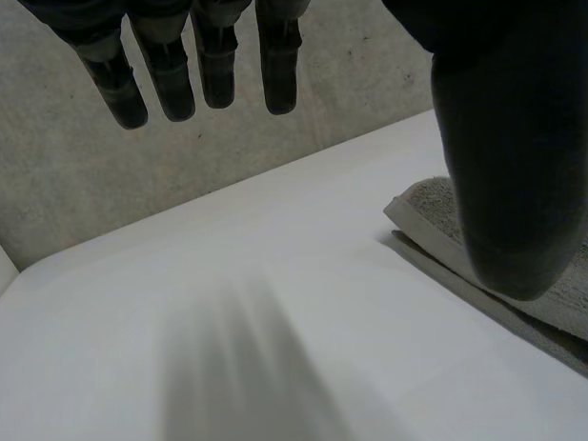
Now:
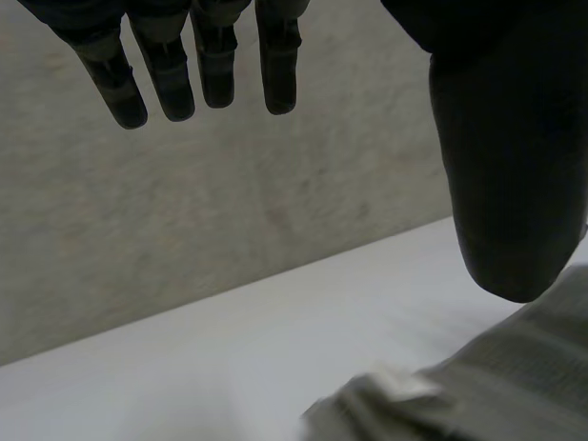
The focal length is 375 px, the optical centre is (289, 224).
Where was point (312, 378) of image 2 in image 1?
[373, 212]
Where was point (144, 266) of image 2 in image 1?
[202, 144]
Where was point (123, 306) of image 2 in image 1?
[187, 183]
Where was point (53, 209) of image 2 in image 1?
hidden
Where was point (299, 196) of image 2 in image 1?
[344, 67]
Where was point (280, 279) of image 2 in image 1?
[329, 151]
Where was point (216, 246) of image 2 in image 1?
[266, 122]
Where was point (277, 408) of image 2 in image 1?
[345, 233]
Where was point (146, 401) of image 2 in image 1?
[227, 242]
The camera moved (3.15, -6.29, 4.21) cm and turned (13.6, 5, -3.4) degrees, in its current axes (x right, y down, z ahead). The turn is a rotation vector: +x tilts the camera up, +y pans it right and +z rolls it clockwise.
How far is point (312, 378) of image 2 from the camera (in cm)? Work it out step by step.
Match in image 1: (373, 212)
Lens distortion: small
Corrected for the turn = (373, 212) rotated by (-13.6, -5, 3.4) degrees = (338, 306)
Parallax in y = 306 − 378 = -72 px
Pixels from centre = 306 − 224 = 82 px
Depth = (focal length × move down − pixels from centre × move ahead) ÷ parallax = (375 × (-6.29) − 82 × 4.21) ÷ (-72) = (-2358.75 − 345.22) ÷ (-72) = -2703.97 ÷ (-72) = 37.6 cm
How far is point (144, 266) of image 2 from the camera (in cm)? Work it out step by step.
Match in image 1: (202, 144)
Lens distortion: small
Corrected for the turn = (202, 144) rotated by (-13.6, -5, 3.4) degrees = (171, 227)
Parallax in y = 227 − 266 = -39 px
Pixels from centre = 227 − 224 = 3 px
Depth = (focal length × move down − pixels from centre × move ahead) ÷ parallax = (375 × (-6.29) − 3 × 4.21) ÷ (-39) = (-2358.75 − 12.63) ÷ (-39) = -2371.38 ÷ (-39) = 60.8 cm
